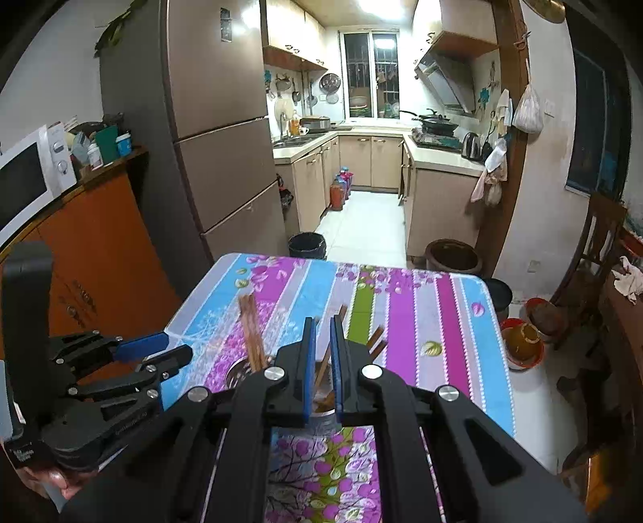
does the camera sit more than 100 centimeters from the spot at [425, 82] yes
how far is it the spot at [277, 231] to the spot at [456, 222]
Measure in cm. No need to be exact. 118 centimeters
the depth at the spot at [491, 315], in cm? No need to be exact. 47 centimeters
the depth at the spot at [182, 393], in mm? 379 millimeters
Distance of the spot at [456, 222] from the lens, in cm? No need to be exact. 150 centimeters
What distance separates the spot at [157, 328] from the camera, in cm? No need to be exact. 88 centimeters
